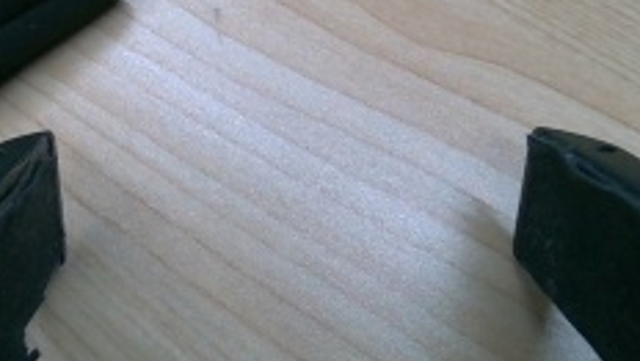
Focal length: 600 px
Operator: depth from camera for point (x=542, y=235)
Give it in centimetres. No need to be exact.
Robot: 9 centimetres
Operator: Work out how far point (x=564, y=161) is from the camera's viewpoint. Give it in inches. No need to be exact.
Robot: 3 inches
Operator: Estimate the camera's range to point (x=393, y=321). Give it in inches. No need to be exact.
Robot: 4 inches
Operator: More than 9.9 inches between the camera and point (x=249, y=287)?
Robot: no
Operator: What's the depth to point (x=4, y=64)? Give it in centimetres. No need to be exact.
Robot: 11 centimetres
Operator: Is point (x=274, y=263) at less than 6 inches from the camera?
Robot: yes
